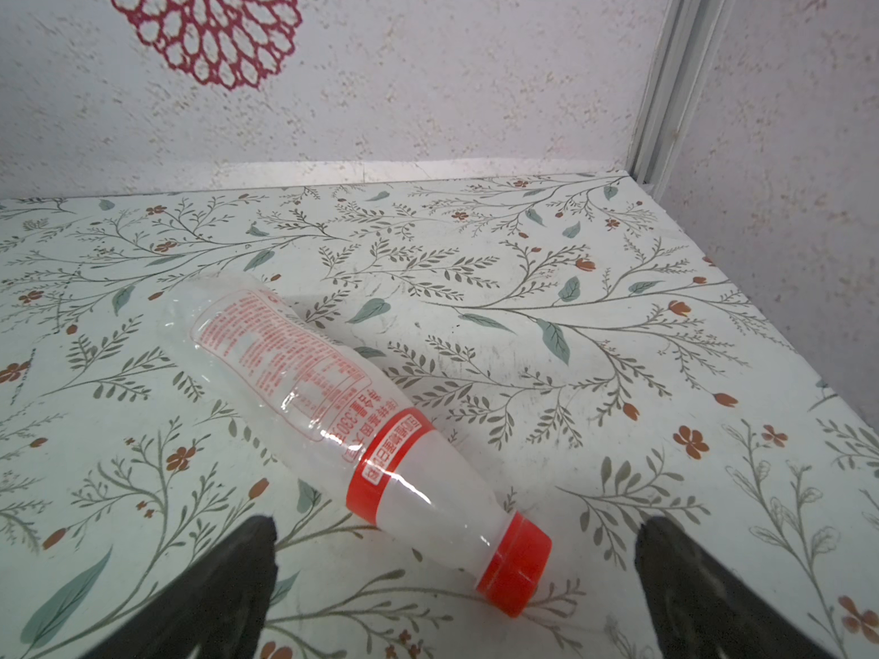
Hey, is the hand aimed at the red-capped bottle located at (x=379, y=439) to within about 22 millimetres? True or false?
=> false
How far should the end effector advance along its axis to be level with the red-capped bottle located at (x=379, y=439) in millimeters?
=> 53 millimetres
